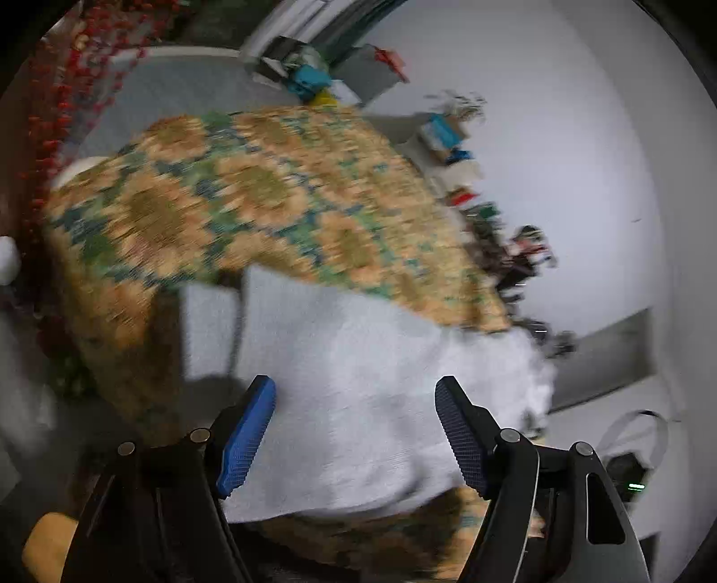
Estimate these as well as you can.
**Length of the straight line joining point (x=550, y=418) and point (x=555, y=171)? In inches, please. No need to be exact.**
126 in

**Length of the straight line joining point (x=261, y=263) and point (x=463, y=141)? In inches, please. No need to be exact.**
102 in

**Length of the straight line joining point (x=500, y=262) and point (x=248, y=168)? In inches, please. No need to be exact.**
88 in

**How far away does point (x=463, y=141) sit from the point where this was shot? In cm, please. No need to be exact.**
205 cm

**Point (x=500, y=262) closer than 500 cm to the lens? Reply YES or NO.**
YES

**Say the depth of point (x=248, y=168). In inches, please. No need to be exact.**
8 in

